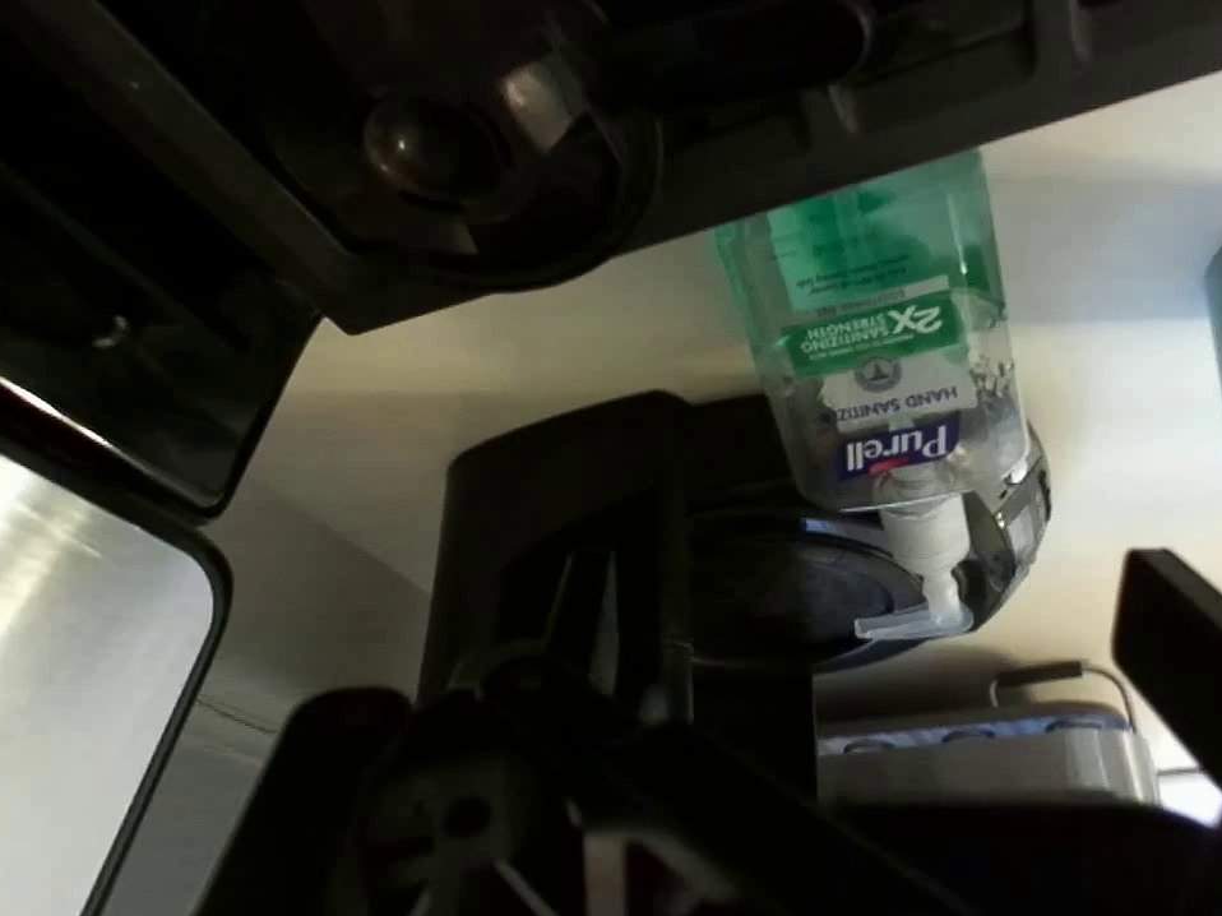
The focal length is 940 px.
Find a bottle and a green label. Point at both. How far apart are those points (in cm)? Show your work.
Bottle: pixel (862, 269), depth: about 24.6 cm
Green label: pixel (913, 327), depth: about 25.3 cm
Offset across the image: about 2.1 cm
Depth offset = 25.3 - 24.6 = 0.7 cm
Straight-line distance = sqrt(offset across the image^2 + depth offset^2) = sqrt(2.1^2 + 0.7^2) = 2.2 cm
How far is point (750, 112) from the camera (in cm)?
22.3
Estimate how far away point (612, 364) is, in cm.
34.9
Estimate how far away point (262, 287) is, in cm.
30.0
